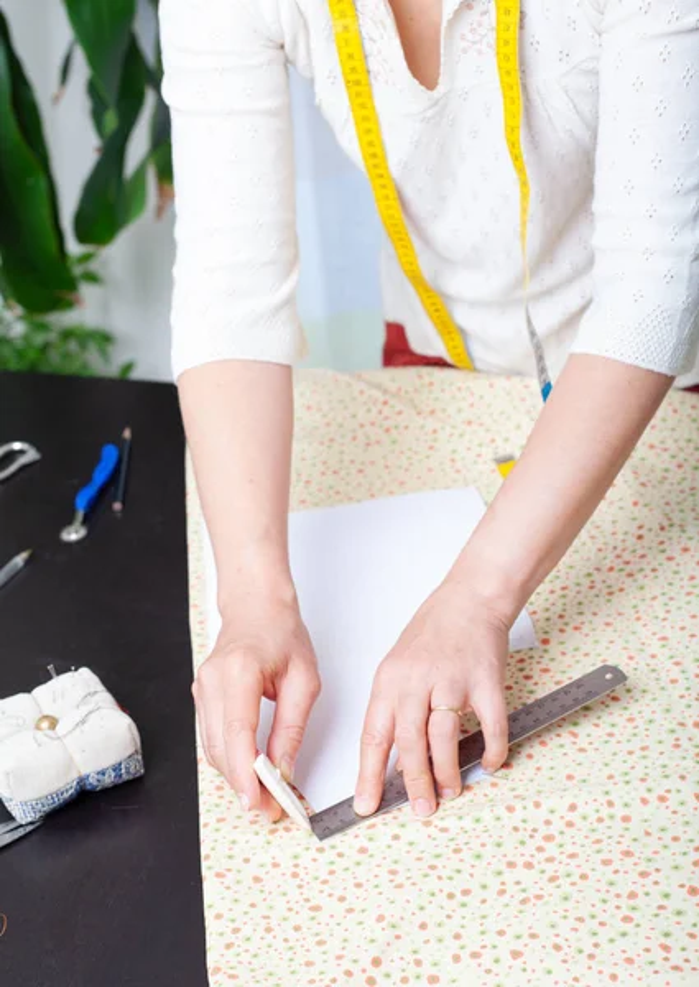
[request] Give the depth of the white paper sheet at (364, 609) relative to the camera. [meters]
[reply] ~1.157 m
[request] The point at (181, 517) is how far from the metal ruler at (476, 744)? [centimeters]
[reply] ~34.4 cm
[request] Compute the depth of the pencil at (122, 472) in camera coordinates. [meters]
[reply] ~1.336 m
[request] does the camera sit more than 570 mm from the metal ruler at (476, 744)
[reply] yes
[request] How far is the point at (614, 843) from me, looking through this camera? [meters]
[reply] ~0.973 m
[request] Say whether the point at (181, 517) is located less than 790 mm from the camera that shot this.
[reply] no
